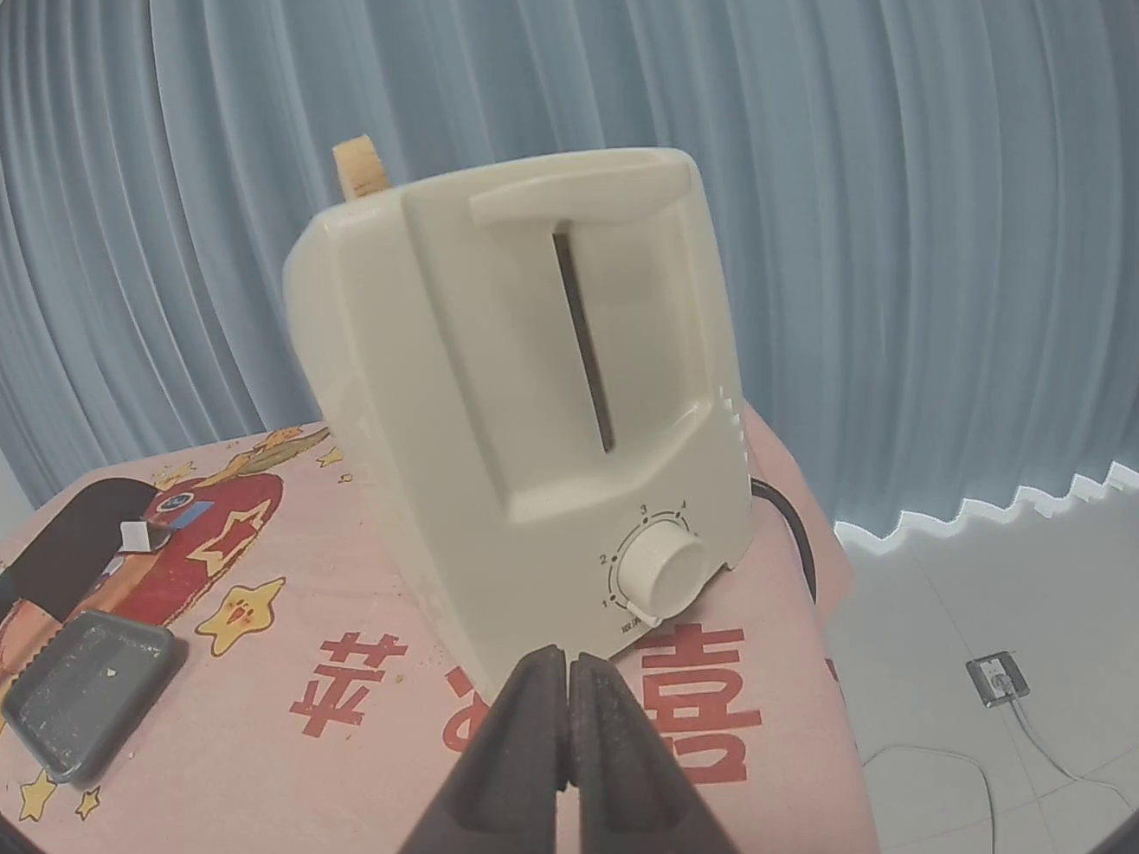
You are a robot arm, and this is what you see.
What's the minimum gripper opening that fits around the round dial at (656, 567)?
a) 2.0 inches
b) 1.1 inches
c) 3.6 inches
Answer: b
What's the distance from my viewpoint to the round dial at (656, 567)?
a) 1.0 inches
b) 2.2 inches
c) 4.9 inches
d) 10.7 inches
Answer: c
